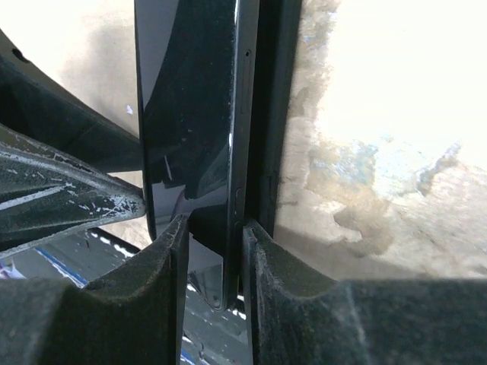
### Lateral offset, tool tip to the glossy black slab phone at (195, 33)? Tell me briefly.
Approximately 0.3 inches left.

### From the fingertips, how far forward (along the gripper axis) is the glossy black slab phone? Tell me briefly.
About 1.3 inches along the axis.

